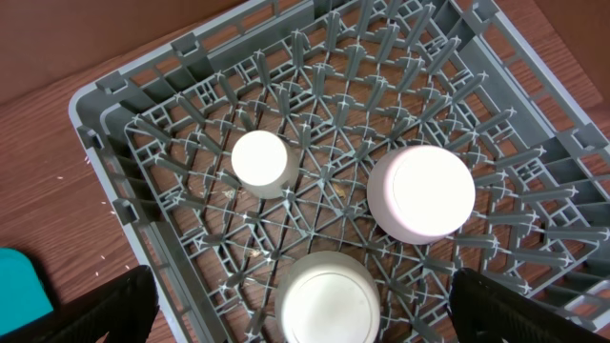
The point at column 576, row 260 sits 39 centimetres from the camera.
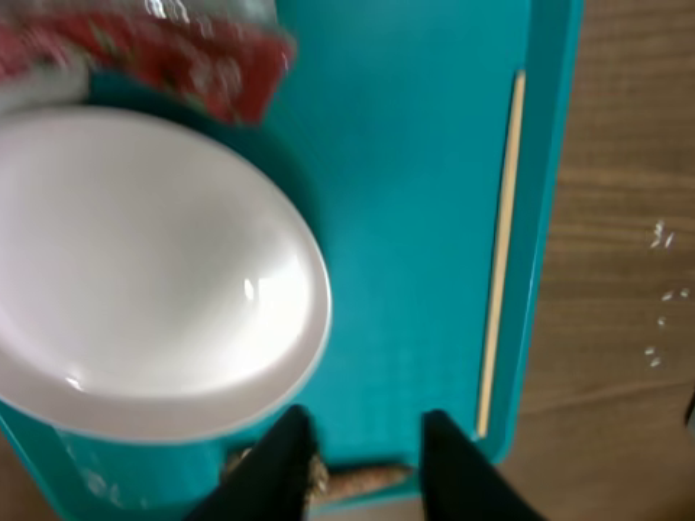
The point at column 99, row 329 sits 24 centimetres from the camera.
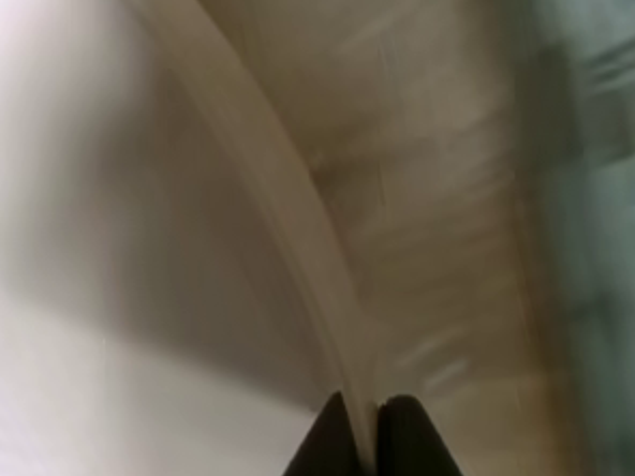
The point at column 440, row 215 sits 28 centimetres from the camera.
